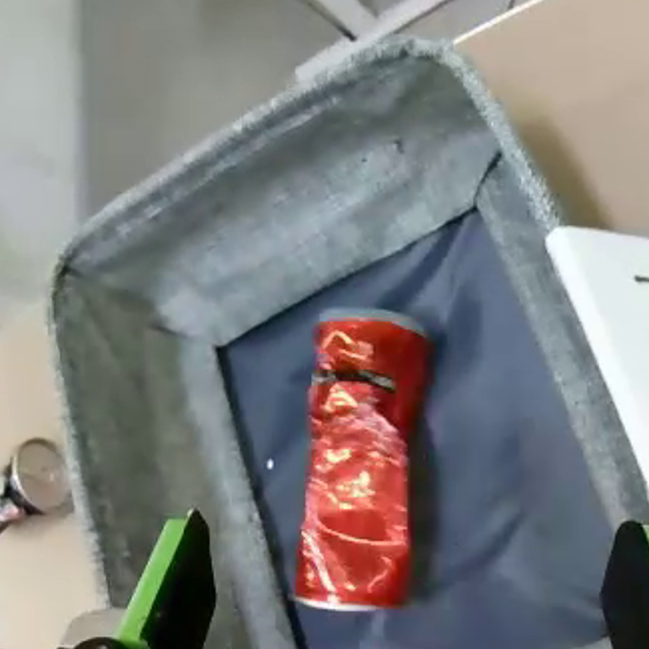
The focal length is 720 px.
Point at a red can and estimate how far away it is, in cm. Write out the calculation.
Location: (366, 458)
Edges: (348, 609), (374, 317)
Size in pixels = √((374 - 348)² + (609 - 317)²) = 293 px
Actual size ≈ 14.1 cm
Depth = focal length × actual size / size in pixels = 720 × 14.1 / 293 = 34.6 cm
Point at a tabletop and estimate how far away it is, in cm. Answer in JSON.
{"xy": [640, 94], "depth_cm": 34.0}
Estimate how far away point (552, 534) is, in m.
0.311
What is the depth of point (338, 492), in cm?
33.6
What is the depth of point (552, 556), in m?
0.309
